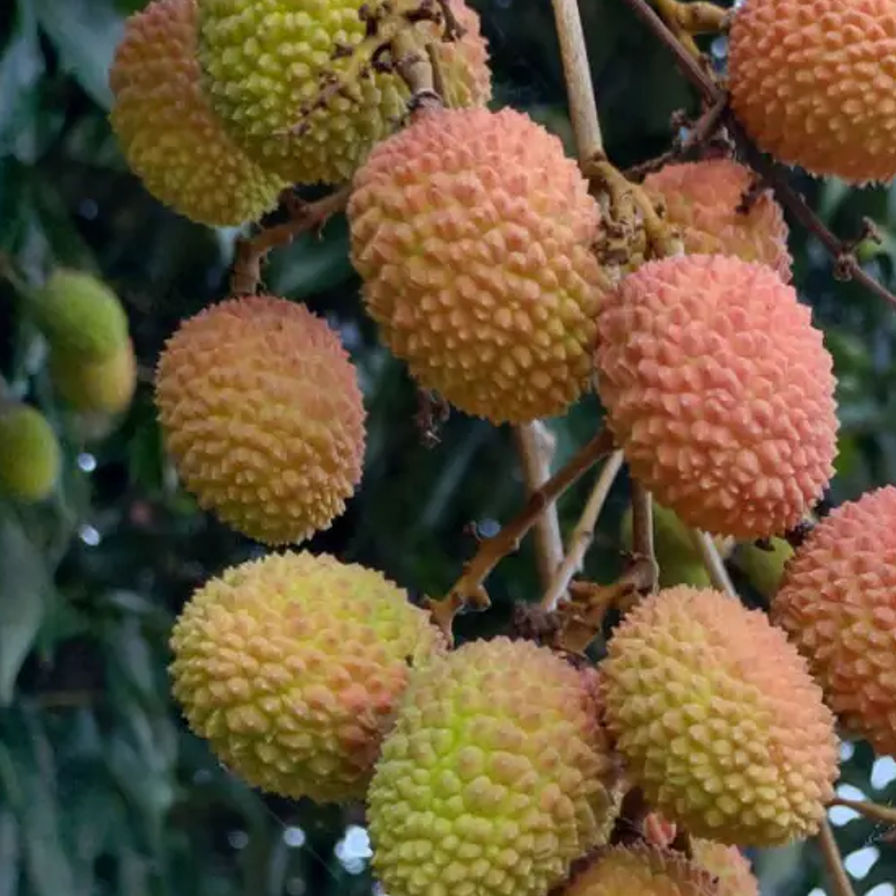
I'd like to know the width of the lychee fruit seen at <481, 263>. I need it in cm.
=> Approximately 2.7 centimetres
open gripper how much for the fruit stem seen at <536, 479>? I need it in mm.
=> Approximately 3 millimetres
